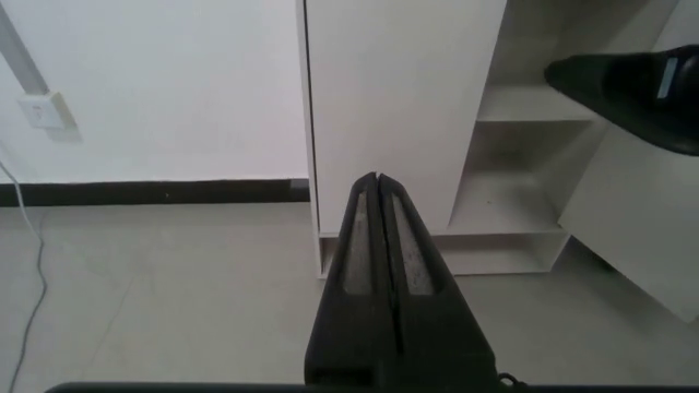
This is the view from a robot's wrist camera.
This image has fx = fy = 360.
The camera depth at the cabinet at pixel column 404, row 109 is 22 inches.
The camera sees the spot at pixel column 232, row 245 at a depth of 35 inches.
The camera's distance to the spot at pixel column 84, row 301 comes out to 31 inches.
